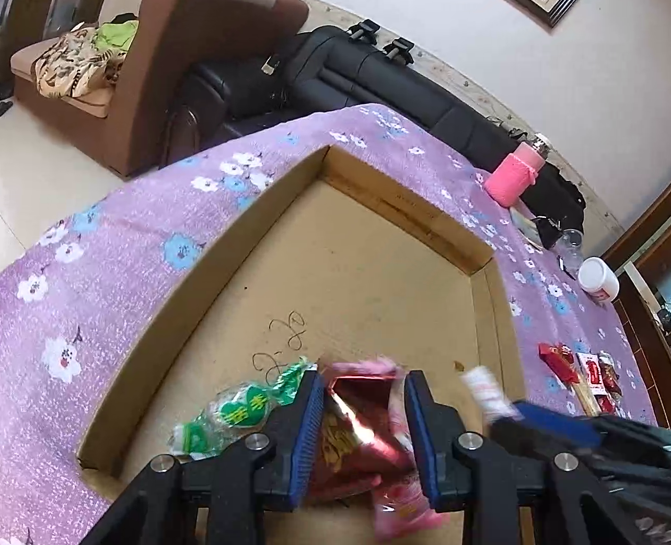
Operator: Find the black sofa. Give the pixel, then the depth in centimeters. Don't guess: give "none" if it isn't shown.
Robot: <367, 80>, 131 centimeters
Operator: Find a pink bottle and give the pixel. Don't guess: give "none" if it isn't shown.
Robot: <516, 180>
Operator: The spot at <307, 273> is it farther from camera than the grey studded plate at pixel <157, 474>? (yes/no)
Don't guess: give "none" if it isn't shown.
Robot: none
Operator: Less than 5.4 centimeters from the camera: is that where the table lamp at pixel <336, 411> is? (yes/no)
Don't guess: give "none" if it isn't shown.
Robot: none
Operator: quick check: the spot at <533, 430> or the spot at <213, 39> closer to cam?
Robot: spot at <533, 430>
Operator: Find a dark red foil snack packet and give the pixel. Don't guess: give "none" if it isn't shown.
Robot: <354, 436>
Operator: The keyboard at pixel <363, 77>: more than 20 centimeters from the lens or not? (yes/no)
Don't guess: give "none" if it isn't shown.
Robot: none
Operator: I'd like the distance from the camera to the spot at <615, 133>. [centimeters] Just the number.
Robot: 117
